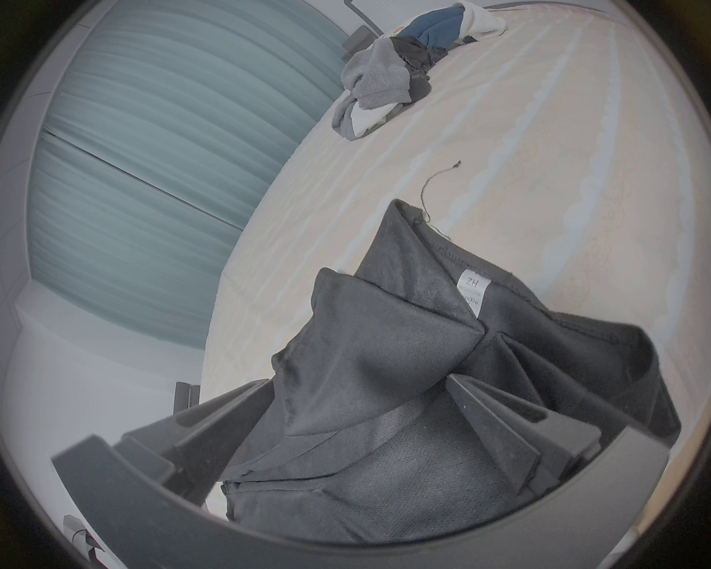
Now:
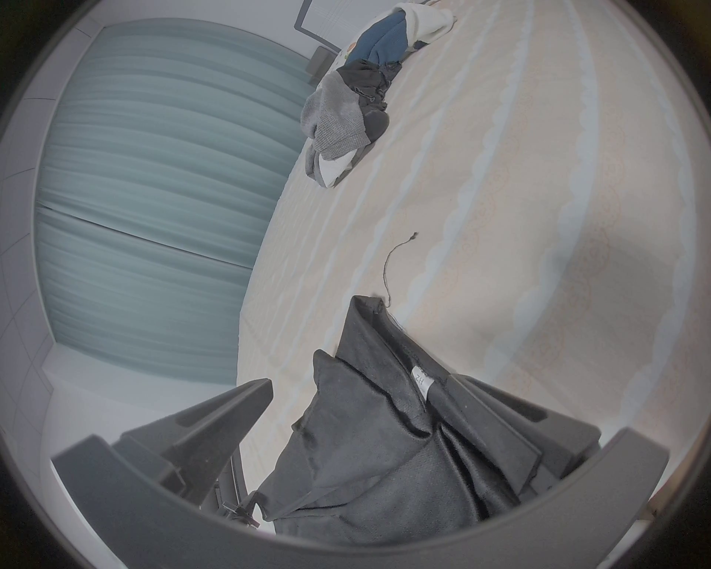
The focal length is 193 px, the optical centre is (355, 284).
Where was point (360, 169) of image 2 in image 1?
[396, 122]
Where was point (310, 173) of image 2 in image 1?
[336, 126]
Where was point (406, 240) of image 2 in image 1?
[448, 168]
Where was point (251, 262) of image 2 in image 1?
[245, 221]
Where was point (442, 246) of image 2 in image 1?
[488, 171]
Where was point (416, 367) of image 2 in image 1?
[466, 270]
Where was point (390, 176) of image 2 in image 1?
[432, 124]
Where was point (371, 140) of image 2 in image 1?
[412, 100]
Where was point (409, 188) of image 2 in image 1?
[452, 132]
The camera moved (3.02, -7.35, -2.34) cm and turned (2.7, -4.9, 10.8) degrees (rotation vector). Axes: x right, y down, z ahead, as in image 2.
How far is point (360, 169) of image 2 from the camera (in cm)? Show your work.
Match in image 1: (396, 122)
Lens distortion: too large to triangulate
Estimated depth ≈ 27.7 cm
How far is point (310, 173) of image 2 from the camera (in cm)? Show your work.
Match in image 1: (336, 126)
Lens distortion: too large to triangulate
Estimated depth ≈ 42.0 cm
